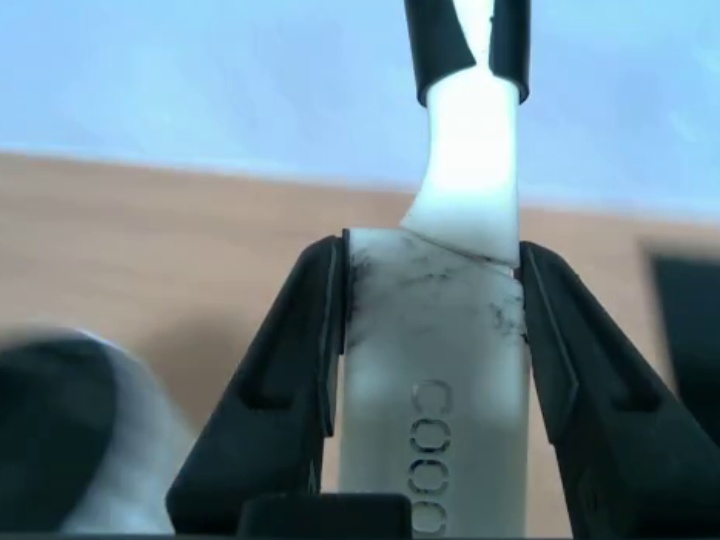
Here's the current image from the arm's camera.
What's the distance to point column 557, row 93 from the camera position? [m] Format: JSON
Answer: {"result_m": 0.529}
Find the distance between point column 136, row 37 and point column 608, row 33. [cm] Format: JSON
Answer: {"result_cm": 54.4}
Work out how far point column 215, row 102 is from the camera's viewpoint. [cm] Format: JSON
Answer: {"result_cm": 66.6}
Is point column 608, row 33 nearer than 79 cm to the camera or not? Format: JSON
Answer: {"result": true}
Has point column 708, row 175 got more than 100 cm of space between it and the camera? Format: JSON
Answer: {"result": false}
